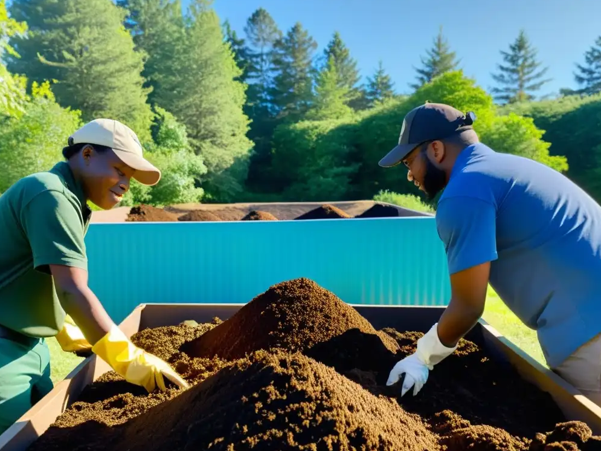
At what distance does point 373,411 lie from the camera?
139cm

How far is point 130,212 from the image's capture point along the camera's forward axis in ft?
25.2

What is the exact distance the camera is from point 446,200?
157 cm

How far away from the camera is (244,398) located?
1.25m

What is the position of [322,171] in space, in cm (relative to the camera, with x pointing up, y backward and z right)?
(306, -2535, 124)

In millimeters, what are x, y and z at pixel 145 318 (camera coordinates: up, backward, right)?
(-586, -2844, -978)

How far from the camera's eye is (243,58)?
35.3 metres

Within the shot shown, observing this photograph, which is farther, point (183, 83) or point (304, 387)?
point (183, 83)

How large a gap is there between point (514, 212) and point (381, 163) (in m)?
0.70

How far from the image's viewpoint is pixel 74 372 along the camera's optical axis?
182 centimetres

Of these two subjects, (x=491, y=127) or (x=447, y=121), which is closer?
(x=447, y=121)

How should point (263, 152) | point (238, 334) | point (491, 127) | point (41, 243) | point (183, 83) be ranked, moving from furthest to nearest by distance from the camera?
point (263, 152)
point (183, 83)
point (491, 127)
point (238, 334)
point (41, 243)

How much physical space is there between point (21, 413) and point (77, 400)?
7.3 inches

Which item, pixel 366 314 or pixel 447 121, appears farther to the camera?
pixel 366 314

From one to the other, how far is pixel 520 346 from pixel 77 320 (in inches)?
160

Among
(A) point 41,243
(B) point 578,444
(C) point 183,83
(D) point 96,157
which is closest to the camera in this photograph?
(B) point 578,444

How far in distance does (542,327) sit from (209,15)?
1098 inches

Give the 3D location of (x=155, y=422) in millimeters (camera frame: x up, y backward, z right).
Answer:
(-619, -1413, -455)

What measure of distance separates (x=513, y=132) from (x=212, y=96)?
49.7ft

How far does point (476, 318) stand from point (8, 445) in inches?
60.9

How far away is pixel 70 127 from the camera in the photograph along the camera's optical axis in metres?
11.5

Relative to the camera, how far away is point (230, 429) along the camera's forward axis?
1.18 m

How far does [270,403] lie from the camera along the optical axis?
1230mm
